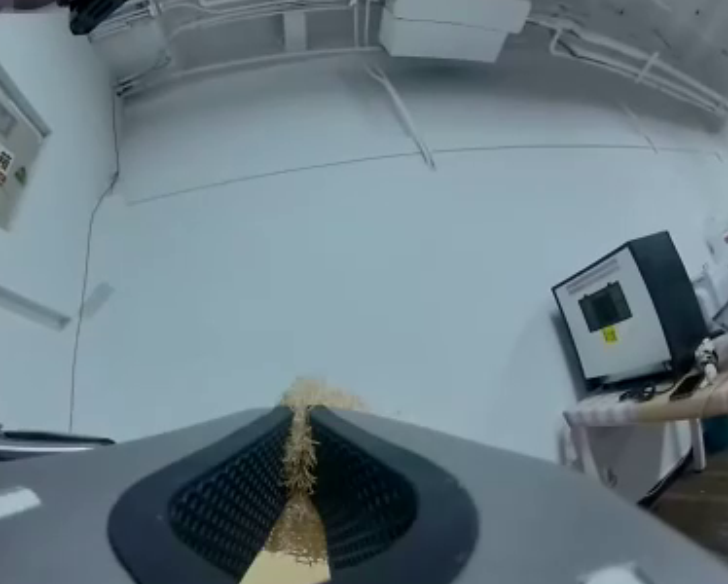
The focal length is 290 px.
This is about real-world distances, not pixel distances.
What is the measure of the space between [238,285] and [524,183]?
5.464ft

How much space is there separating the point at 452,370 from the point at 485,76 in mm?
2321

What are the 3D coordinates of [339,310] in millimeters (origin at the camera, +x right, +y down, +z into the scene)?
(-97, 76, 1188)

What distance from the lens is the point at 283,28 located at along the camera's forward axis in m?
1.481

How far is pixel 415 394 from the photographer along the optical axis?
1124mm

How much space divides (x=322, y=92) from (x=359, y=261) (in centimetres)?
126.8

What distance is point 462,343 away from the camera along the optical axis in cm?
122.2

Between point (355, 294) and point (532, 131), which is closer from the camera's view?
point (355, 294)

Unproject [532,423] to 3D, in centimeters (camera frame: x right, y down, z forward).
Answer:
(71.4, 54.7, 115.0)

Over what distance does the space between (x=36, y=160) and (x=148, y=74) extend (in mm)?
1107

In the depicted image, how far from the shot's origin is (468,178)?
61.16 inches

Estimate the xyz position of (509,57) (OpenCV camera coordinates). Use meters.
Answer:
(1.471, -2.118, 2.206)

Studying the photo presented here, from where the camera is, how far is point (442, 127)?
1.686m

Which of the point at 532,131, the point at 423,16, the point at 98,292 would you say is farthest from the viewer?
the point at 532,131

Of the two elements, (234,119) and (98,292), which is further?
(234,119)

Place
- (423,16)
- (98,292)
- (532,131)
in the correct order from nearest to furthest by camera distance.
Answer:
1. (98,292)
2. (423,16)
3. (532,131)

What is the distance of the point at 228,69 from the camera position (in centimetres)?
154.2

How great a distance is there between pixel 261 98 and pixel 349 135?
26.64 inches

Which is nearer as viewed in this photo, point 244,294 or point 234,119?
point 244,294

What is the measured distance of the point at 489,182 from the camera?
1.568m

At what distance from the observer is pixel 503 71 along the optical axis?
6.983 ft

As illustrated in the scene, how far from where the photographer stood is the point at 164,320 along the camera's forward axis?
1.047 metres

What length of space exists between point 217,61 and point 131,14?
668 mm
